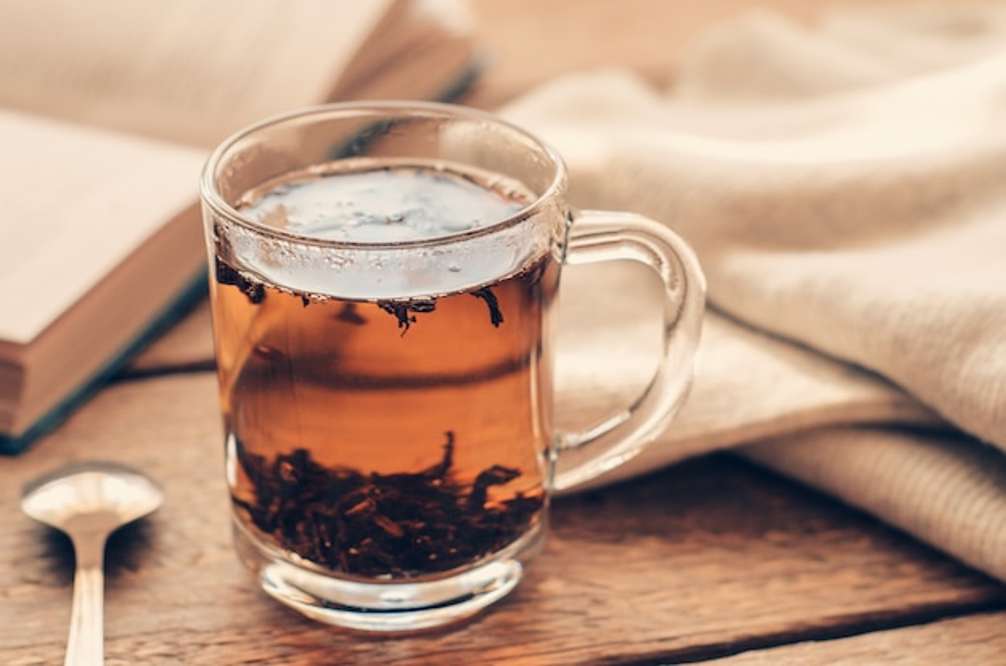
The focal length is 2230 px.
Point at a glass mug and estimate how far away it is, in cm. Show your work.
Location: (408, 353)
Edge pixels: (399, 628), (418, 106)
Span in pixels = √((418 - 399)² + (628 - 106)²) = 522 px
True span ≈ 11.1 cm
Distance from the camera = focal length · true span / span in pixels = 2230 · 11.1 / 522 = 47.4 cm
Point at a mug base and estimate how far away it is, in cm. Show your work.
Location: (386, 594)
Edge pixels: (261, 584), (508, 591)
Span in pixels = √((508 - 261)² + (591 - 584)²) = 247 px
True span ≈ 5.4 cm
Distance from the camera = focal length · true span / span in pixels = 2230 · 5.4 / 247 = 48.8 cm
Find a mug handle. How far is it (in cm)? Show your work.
Location: (674, 349)
Edge pixels: (613, 468), (654, 221)
Span in pixels = √((654 - 613)² + (468 - 221)²) = 250 px
True span ≈ 5.5 cm
Distance from the camera = focal length · true span / span in pixels = 2230 · 5.5 / 250 = 49.1 cm
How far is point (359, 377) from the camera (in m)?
0.46
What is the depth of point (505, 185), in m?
0.50
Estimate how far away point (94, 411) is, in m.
0.56
